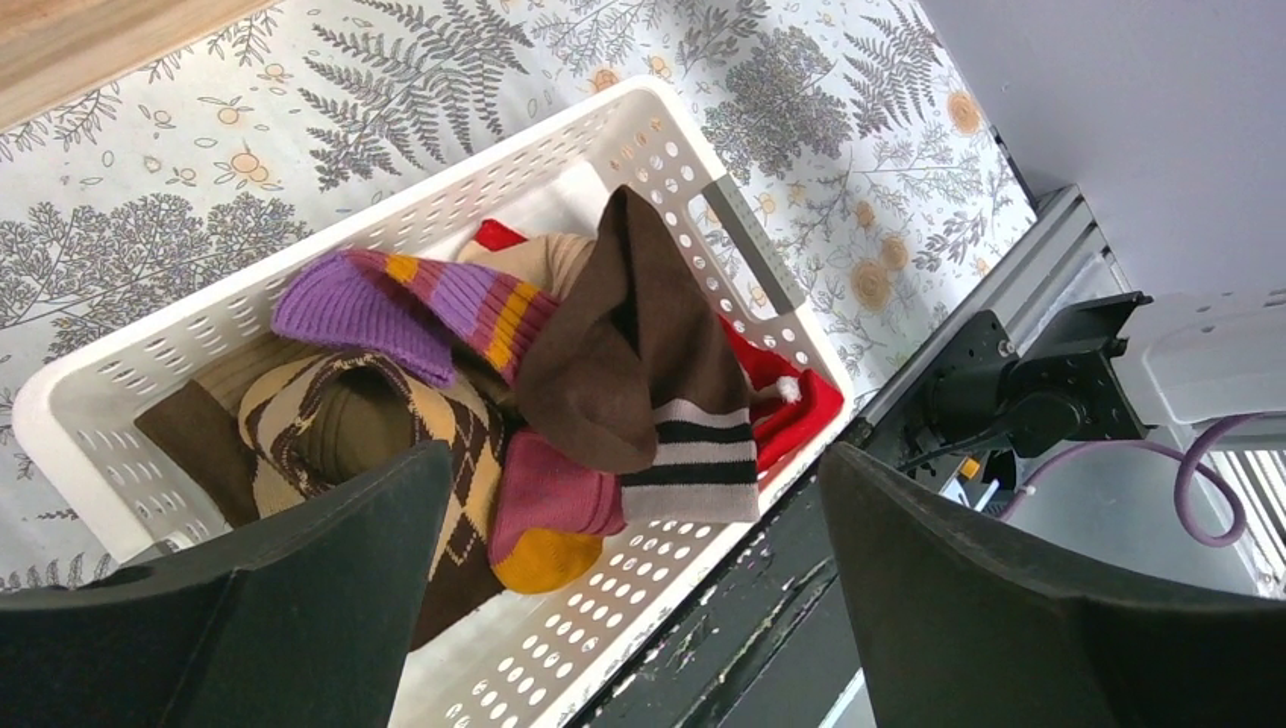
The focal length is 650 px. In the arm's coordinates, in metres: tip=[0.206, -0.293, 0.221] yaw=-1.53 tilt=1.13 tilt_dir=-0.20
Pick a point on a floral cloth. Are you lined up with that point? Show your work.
Floral cloth: pixel (310, 109)
Going straight down, the gripper lands at: (475, 476)
Offset right in the image ≈ -0.085 m
Offset up in the image ≈ 0.185 m
Image right, in the arm's axes = (cos(yaw), sin(yaw)) = (cos(-1.53), sin(-1.53)) = (0.041, -0.999)
Image up, in the arm's axes = (-sin(yaw), cos(yaw)) = (0.999, 0.041)
Move = offset right × image right + offset up × image up = -0.085 × (0.041, -0.999) + 0.185 × (0.999, 0.041) = (0.181, 0.092) m
Target = tip + move = (0.206, -0.293) + (0.181, 0.092) = (0.387, -0.201) m
Distance to move = √(0.181² + 0.092²) = 0.203 m
Lined up (within 0.02 m)? 0.203 ≥ 0.02, so no
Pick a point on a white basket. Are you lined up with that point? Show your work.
White basket: pixel (511, 671)
Going straight down, the gripper lands at: (475, 476)
Offset right in the image ≈ 0.026 m
Offset up in the image ≈ -0.089 m
Image right, in the arm's axes = (cos(yaw), sin(yaw)) = (cos(-1.53), sin(-1.53)) = (0.041, -0.999)
Image up, in the arm's axes = (-sin(yaw), cos(yaw)) = (0.999, 0.041)
Move = offset right × image right + offset up × image up = 0.026 × (0.041, -0.999) + (-0.089) × (0.999, 0.041) = (-0.088, -0.030) m
Target = tip + move = (0.206, -0.293) + (-0.088, -0.030) = (0.118, -0.323) m
Distance to move = √((-0.088)² + (-0.030)²) = 0.093 m
Lined up (within 0.02 m)? 0.093 ≥ 0.02, so no
